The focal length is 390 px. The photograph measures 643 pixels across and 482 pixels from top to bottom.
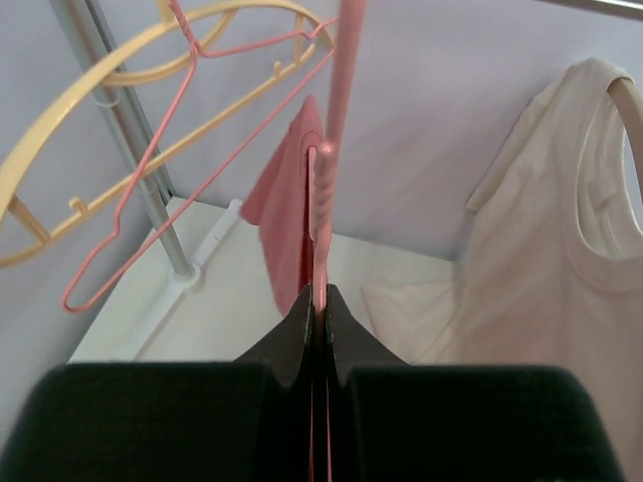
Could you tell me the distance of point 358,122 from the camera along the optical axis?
55.5cm

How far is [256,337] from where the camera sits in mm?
636

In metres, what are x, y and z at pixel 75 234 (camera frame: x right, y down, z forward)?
(-0.375, -0.015, 0.585)

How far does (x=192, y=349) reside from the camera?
2.038 feet

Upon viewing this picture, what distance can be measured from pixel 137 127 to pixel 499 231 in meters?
0.577

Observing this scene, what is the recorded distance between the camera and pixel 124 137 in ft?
1.306

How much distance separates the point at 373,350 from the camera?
8.5 centimetres

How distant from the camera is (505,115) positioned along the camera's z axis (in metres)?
0.496

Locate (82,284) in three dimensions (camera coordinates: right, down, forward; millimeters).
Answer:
(-389, 65, 625)

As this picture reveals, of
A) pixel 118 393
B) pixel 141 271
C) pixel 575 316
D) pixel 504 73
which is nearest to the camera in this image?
pixel 118 393

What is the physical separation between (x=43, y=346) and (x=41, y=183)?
0.805ft

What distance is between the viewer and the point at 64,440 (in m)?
0.031

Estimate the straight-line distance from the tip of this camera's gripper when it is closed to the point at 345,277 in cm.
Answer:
56.1

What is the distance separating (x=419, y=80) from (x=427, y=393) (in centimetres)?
51.1

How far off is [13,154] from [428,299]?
60.1cm

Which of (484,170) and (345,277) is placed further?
(345,277)

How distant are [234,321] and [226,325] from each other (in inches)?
0.56

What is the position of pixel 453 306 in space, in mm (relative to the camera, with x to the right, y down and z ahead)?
(220, 107, 671)

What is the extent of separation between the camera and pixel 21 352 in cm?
53.4

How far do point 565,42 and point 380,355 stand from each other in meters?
0.472

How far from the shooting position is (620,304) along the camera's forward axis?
0.248 metres

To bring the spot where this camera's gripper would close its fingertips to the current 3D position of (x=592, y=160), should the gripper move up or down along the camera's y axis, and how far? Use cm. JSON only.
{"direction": "up", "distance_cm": 9.1}

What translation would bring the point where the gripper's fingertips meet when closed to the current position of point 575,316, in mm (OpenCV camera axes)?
(199, 40, 158)

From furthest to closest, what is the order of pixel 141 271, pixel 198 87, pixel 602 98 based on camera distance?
pixel 141 271
pixel 198 87
pixel 602 98

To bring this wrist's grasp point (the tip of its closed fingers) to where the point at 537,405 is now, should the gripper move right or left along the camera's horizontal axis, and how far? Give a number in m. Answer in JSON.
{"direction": "right", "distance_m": 0.020}

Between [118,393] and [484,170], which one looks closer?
[118,393]

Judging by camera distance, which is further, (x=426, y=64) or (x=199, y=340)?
(x=199, y=340)
